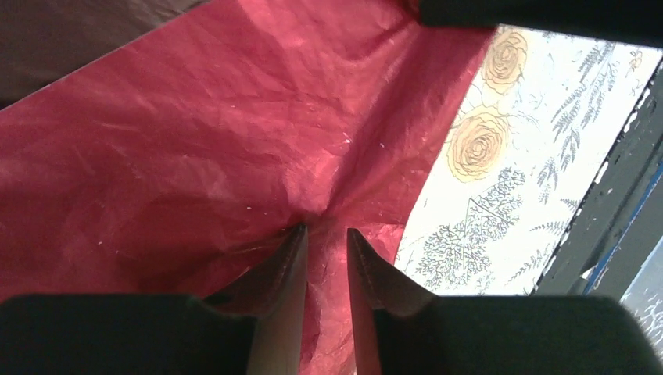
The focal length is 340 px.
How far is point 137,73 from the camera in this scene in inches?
4.11

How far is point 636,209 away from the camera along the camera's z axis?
248mm

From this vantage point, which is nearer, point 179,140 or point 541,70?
point 179,140

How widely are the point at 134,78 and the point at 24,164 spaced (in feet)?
0.139

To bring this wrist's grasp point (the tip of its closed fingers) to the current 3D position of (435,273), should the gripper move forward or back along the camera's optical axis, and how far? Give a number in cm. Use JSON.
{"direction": "forward", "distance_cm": 4.9}

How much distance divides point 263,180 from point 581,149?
192 millimetres

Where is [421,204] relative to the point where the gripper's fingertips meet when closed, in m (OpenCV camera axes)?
(0.047, -0.012, 0.024)

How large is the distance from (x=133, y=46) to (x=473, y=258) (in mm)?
200

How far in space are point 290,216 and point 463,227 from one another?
10.4 cm

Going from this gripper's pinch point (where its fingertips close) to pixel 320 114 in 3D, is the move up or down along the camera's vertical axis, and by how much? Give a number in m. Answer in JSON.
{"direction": "up", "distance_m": 0.049}

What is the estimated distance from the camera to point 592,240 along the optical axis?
0.245 metres

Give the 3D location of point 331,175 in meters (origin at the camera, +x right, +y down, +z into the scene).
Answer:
(-0.001, -0.007, 0.144)

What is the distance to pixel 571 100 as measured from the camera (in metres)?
0.183

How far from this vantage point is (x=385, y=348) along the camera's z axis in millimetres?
58

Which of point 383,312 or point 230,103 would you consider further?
point 230,103

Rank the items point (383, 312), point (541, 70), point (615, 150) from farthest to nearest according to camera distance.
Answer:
point (615, 150)
point (541, 70)
point (383, 312)

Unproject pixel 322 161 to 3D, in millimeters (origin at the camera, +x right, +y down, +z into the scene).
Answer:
(-4, -12, 140)

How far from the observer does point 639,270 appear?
0.945 ft

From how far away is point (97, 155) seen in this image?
10.8cm

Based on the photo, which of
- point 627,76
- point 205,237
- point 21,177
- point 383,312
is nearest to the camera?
point 383,312

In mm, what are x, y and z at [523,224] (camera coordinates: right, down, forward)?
(120, 21, 210)

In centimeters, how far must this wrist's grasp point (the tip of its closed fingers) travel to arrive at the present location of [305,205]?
1.7

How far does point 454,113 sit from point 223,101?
0.308 ft

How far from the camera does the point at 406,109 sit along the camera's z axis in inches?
5.44

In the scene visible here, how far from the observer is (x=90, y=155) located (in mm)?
108

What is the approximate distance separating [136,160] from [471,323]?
116mm

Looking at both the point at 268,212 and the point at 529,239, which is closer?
the point at 268,212
